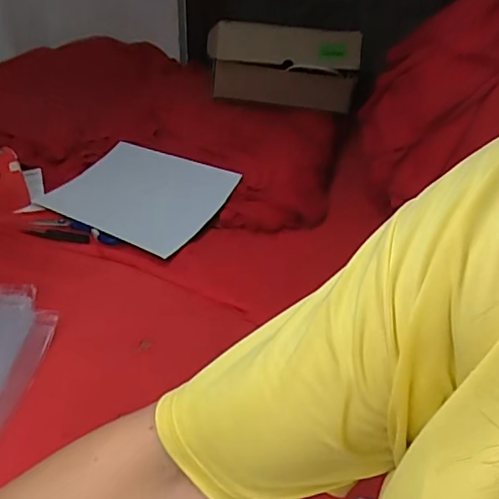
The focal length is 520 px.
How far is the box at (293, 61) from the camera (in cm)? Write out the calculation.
Edges: (207, 52), (360, 65)
Physical span ≈ 28.4 cm
Apparent span = √((360 − 207)² + (65 − 52)²) = 154 px
Distance = focal length × physical span ÷ apparent span = 520 × 28.4 ÷ 154 = 95.9 cm
